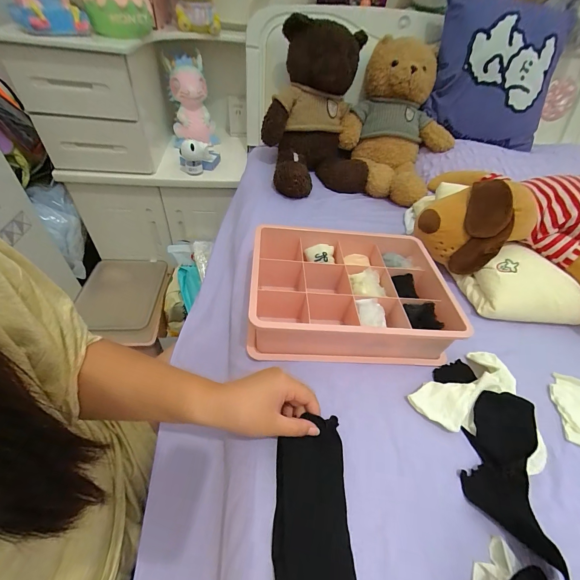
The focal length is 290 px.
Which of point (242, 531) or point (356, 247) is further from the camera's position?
point (356, 247)

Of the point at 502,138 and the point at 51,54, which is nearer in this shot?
the point at 51,54

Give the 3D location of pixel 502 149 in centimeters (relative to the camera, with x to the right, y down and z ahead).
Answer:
(60.6, -39.8, 83.7)

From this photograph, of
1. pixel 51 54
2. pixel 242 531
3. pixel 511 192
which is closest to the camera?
pixel 242 531

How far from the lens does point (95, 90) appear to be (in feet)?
2.176

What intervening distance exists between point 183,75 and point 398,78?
579 mm

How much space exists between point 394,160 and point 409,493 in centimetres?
77.5

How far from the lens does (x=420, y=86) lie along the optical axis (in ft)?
2.394

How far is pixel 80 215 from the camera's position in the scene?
34.41 inches

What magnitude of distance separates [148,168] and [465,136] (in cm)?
88.4

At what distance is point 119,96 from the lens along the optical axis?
672 mm

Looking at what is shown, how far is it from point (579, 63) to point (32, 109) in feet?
4.963

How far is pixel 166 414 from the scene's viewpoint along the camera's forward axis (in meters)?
0.312

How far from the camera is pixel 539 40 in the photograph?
2.501 ft

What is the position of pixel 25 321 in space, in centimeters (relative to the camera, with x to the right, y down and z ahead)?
(-21.5, 2.6, 23.9)

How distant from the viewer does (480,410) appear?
1.213 feet

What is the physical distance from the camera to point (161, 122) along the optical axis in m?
0.898

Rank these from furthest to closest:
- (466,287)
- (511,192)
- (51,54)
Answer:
(51,54) > (466,287) > (511,192)

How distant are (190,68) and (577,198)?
0.989 metres

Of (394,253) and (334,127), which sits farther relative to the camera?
(334,127)

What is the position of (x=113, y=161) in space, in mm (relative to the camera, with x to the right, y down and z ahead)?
(-457, -333, 763)

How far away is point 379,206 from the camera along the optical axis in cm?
75.2

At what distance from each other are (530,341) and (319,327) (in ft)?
1.244
